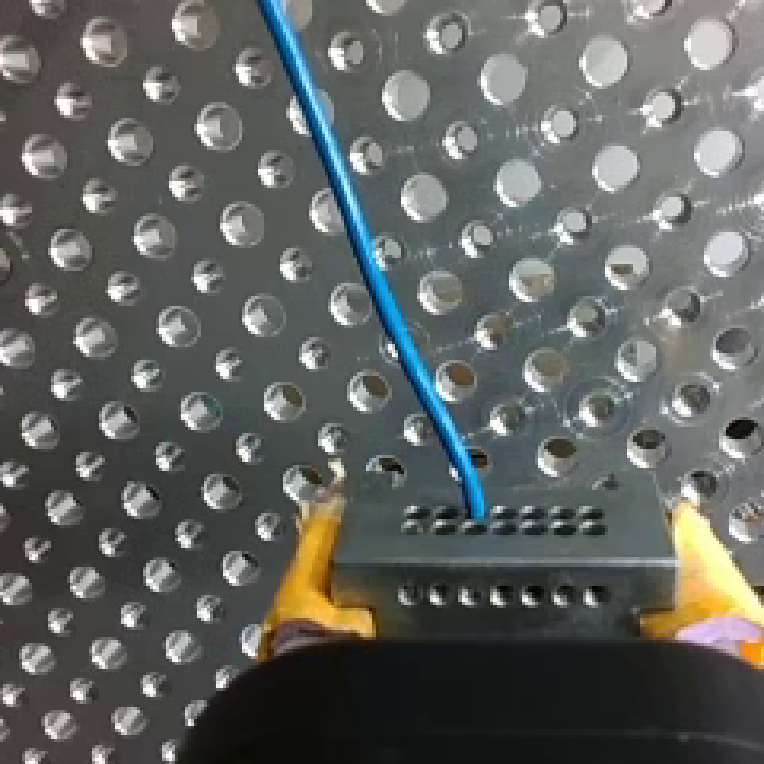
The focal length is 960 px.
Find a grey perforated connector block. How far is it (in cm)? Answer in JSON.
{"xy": [545, 571], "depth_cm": 11.3}
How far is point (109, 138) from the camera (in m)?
0.203
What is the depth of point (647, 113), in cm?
18.9
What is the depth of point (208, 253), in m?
0.209
